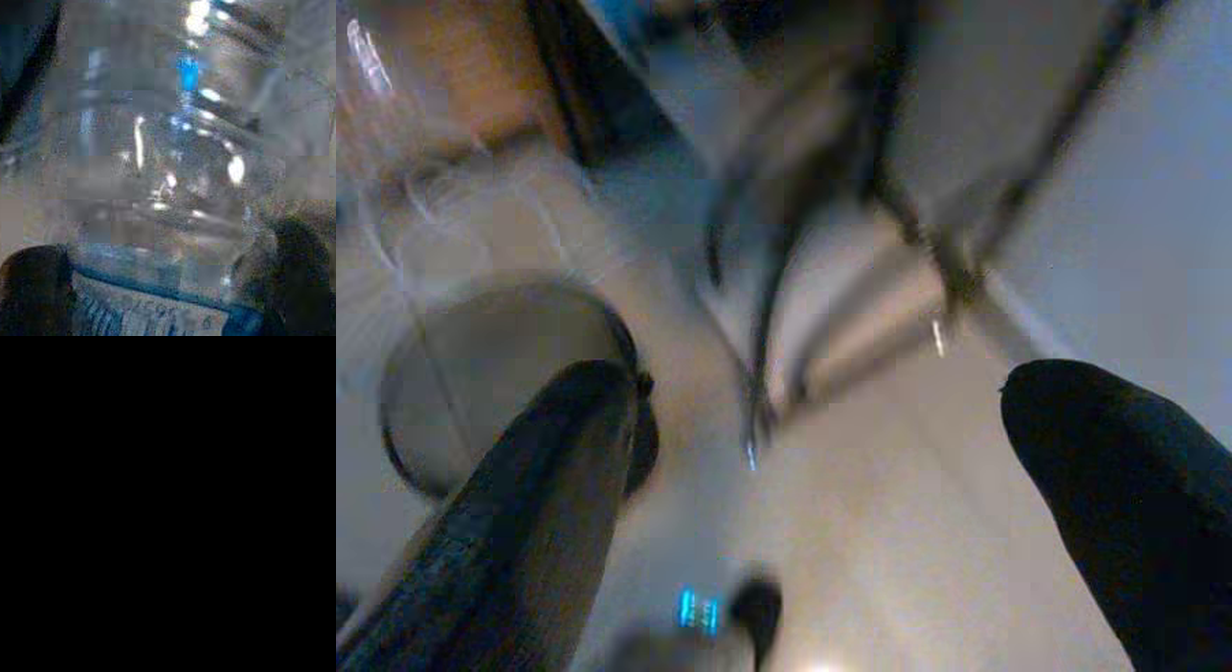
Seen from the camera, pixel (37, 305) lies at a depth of 2.6 in.
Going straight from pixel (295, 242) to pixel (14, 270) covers 1.6 in.
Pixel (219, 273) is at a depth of 2.9 in.
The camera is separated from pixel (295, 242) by 3.1 in.
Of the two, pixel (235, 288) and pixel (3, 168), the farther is pixel (3, 168).
